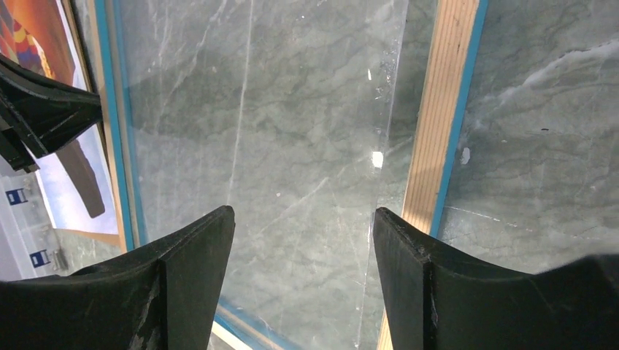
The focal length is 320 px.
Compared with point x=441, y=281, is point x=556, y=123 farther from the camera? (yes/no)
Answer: yes
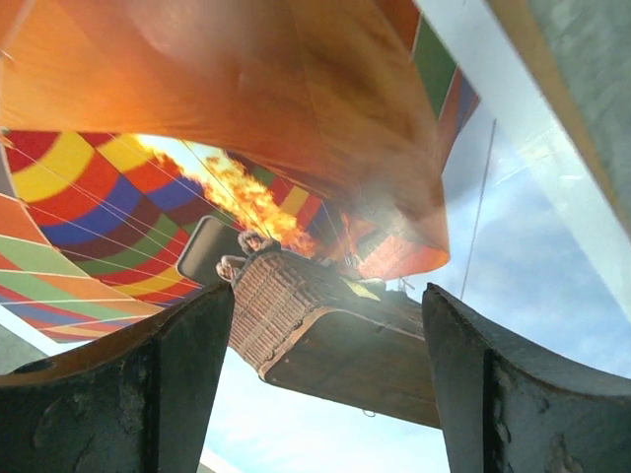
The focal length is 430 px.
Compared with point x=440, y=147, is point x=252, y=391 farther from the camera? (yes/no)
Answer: yes
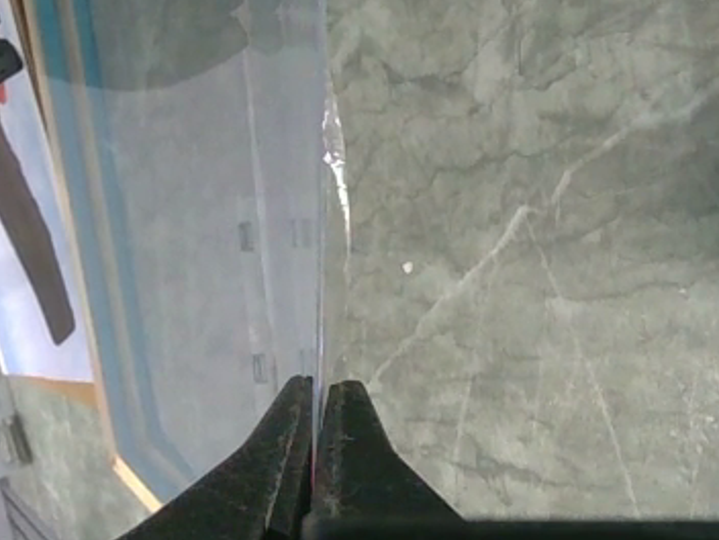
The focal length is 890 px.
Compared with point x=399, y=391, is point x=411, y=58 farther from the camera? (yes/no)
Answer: no
